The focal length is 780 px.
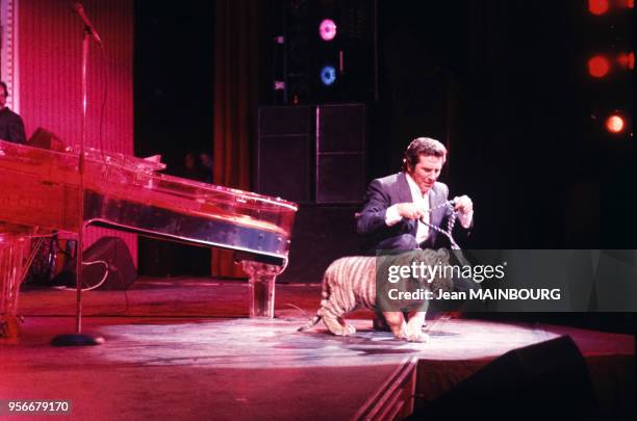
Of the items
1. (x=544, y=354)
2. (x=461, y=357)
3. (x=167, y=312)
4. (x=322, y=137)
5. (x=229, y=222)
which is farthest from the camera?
(x=322, y=137)

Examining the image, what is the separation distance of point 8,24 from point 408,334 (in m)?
7.17

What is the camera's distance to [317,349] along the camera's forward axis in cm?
374

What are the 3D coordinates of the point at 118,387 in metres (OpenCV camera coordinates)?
(-0.71, 0.63, 2.76)

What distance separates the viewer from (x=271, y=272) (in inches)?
214

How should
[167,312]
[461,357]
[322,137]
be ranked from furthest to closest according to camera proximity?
1. [322,137]
2. [167,312]
3. [461,357]

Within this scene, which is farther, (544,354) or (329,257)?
(329,257)

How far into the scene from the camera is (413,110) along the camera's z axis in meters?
6.56

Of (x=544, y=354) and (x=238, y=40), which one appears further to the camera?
(x=238, y=40)

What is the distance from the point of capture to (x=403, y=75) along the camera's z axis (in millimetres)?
6684

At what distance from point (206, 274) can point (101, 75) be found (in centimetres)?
299

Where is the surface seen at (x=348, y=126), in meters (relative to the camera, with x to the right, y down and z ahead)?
(0.32, -0.90, 8.27)

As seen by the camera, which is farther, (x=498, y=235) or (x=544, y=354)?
(x=498, y=235)

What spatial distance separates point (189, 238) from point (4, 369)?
1.10 m

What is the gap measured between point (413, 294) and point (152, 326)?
1721 mm

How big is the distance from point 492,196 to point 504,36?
46.6 inches

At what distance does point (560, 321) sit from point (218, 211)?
256 cm

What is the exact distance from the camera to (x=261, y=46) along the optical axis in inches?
393

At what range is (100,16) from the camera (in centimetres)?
1003

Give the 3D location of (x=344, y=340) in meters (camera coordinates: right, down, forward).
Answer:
(0.13, 0.69, 4.11)

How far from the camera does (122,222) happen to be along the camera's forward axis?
150 inches

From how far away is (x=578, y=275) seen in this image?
531 centimetres

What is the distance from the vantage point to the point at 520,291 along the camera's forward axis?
5.81m
